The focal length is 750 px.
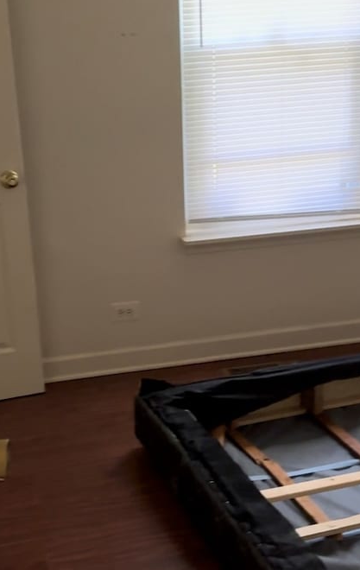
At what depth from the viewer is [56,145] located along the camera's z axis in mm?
3319

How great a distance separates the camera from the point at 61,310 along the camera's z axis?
349cm

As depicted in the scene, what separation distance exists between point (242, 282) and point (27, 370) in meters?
1.13

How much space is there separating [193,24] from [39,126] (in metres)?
0.82

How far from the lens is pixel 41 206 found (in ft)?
11.0

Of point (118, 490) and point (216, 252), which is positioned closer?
point (118, 490)

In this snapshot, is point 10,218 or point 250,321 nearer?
point 10,218

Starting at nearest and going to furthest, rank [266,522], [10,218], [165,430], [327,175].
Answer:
[266,522]
[165,430]
[10,218]
[327,175]

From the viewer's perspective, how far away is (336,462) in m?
2.68

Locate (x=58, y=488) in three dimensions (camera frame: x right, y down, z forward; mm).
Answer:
(-429, 717, 2602)

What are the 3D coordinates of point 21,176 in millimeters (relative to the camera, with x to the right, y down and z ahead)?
(-665, -452, 3143)

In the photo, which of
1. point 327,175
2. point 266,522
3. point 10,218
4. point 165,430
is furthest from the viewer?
point 327,175

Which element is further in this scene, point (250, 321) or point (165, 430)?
point (250, 321)

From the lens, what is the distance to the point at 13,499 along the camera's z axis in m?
2.54

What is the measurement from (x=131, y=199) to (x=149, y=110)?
1.33 feet

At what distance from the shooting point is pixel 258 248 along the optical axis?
145 inches

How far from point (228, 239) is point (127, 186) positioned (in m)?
0.55

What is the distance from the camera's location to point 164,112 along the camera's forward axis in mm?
3415

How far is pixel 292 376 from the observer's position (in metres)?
2.93

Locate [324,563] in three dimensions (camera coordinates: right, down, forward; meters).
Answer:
(0.39, 0.75, 1.99)

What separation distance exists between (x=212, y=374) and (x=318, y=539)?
4.60ft

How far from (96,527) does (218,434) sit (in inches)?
24.9

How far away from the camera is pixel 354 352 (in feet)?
12.4
